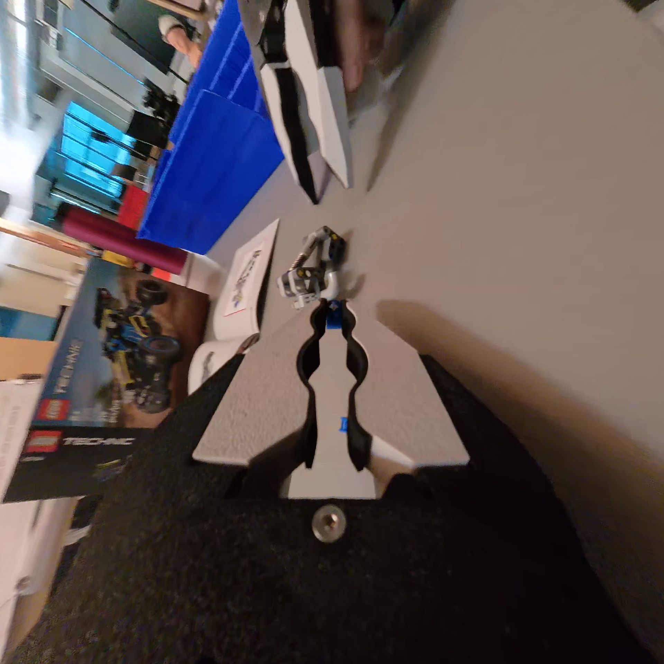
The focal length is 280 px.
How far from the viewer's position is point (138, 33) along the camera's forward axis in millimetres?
3891

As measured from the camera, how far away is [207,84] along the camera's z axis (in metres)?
0.437

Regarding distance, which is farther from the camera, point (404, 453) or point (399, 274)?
point (399, 274)

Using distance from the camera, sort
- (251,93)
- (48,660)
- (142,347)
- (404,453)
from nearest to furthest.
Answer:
(48,660) < (404,453) < (142,347) < (251,93)

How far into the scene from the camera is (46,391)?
0.280 m

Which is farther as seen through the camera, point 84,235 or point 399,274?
point 84,235

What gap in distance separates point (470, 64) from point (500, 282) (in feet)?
0.477

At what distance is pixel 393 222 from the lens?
7.07 inches

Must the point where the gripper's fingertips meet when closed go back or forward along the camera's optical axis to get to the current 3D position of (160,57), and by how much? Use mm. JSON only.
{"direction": "forward", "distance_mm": 3919}

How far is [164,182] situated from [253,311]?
0.232 meters

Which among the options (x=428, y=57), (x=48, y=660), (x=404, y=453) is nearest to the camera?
(x=48, y=660)

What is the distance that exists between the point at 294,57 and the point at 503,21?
0.399 ft

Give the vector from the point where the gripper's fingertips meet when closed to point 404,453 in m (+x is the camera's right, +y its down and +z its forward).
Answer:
(0.017, 0.043, -0.087)

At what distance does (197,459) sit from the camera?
6.4 cm

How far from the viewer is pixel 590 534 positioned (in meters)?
0.083

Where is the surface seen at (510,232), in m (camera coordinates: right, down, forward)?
(0.080, -0.044, 0.124)

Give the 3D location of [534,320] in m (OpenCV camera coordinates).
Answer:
(0.079, -0.005, 0.109)

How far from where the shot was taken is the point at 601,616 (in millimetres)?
43

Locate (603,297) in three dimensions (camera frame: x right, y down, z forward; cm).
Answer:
(9.3, -1.2, 9.6)

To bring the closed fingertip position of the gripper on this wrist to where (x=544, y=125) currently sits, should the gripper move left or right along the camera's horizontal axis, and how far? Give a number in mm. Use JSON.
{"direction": "right", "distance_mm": 96}

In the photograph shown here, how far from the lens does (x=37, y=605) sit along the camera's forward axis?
0.296m

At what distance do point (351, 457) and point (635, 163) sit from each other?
141mm

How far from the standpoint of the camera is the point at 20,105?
4.753 meters

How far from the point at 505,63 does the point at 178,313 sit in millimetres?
397

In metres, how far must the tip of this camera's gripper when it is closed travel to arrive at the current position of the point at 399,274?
0.046

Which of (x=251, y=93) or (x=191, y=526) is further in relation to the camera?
(x=251, y=93)

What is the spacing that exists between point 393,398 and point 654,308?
0.087 meters
